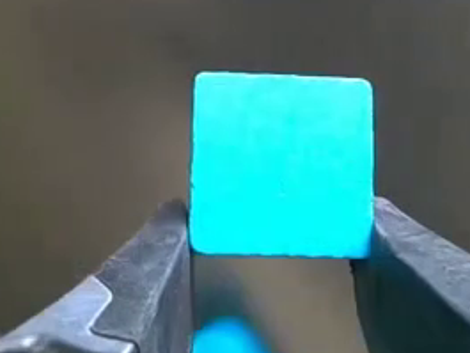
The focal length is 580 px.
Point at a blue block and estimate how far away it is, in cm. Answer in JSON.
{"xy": [279, 125], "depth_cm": 9.8}
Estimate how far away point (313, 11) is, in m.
0.286
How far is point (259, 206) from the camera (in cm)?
9.5
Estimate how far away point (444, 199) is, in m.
0.318
